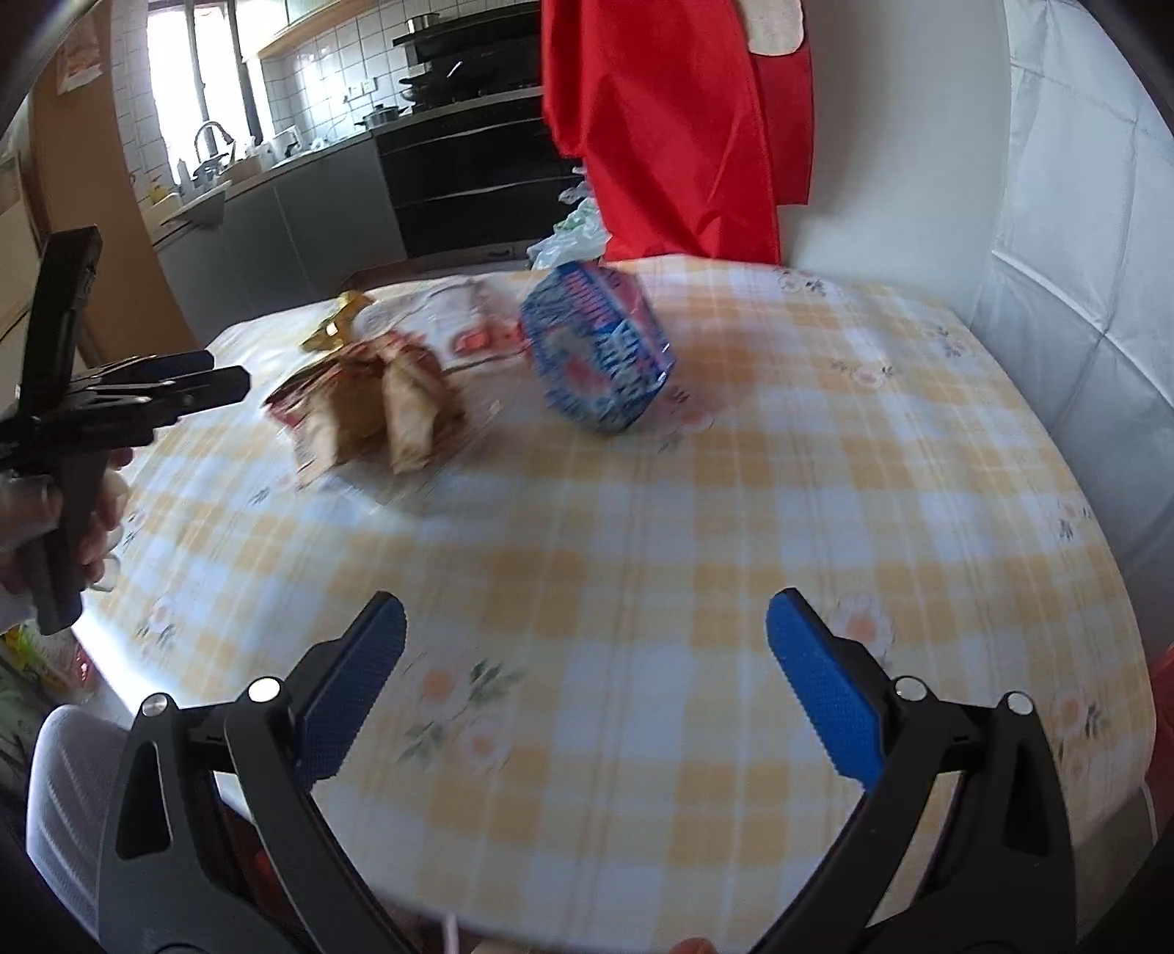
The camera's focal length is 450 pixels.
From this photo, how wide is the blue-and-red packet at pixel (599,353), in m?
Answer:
0.088 metres
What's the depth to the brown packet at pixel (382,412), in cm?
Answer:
27.8 centimetres
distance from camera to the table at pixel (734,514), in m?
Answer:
0.247 metres
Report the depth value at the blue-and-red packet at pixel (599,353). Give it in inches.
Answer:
11.5 inches
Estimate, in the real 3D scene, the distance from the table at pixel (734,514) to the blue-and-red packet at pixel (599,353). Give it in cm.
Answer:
13.5 centimetres
